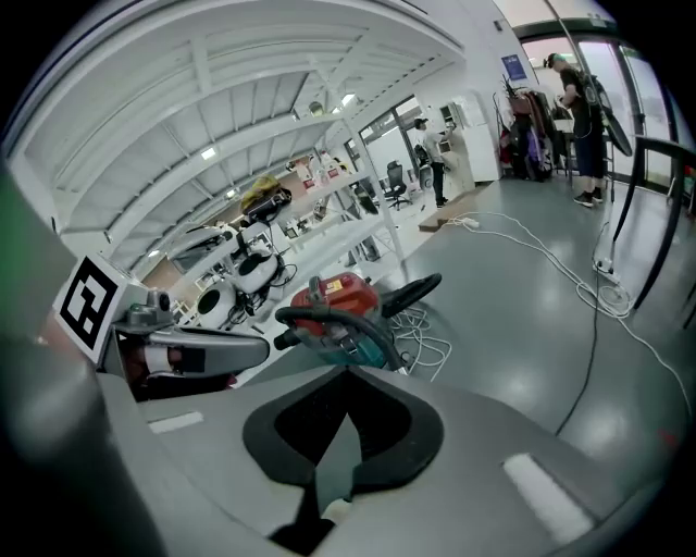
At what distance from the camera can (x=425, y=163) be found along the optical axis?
244.9cm

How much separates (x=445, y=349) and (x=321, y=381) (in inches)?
28.18

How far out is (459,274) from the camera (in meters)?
0.90

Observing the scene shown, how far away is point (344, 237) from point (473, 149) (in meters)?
3.24

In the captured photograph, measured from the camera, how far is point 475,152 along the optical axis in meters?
2.07

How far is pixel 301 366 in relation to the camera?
2.828 ft

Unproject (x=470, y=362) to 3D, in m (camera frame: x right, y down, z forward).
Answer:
(0.475, 0.315, 0.512)

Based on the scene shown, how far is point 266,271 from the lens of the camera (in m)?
0.88

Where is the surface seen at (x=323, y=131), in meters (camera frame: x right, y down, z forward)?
(-0.183, -1.123, 0.960)

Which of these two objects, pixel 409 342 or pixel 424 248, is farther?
pixel 424 248

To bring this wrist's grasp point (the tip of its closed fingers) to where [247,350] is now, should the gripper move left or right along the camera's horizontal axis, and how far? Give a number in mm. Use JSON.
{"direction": "left", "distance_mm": 77}

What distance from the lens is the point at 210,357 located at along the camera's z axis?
0.10 metres

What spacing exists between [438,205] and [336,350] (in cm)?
342.5

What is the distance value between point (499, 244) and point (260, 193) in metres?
1.57

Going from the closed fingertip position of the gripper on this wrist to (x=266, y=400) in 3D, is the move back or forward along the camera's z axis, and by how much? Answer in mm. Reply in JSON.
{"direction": "back", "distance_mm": 53}

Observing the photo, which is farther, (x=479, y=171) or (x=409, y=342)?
(x=479, y=171)

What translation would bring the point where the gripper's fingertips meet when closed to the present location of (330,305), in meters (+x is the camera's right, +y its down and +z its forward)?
(-0.046, 0.016, 0.371)

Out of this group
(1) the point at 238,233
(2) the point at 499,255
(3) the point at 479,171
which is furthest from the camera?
(3) the point at 479,171

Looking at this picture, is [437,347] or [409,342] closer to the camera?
[437,347]

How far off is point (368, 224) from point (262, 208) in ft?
2.50

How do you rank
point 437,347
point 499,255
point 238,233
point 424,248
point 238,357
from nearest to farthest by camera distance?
point 238,357
point 437,347
point 238,233
point 499,255
point 424,248

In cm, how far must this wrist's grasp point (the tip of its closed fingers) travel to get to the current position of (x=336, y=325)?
36.1

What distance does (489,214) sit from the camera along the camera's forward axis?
50.33 inches

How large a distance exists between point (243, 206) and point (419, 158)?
10.374 feet

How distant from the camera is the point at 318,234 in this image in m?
1.61

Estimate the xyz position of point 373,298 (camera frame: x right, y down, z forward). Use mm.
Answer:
(81, 54, 515)

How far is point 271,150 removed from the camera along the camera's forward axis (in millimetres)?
878
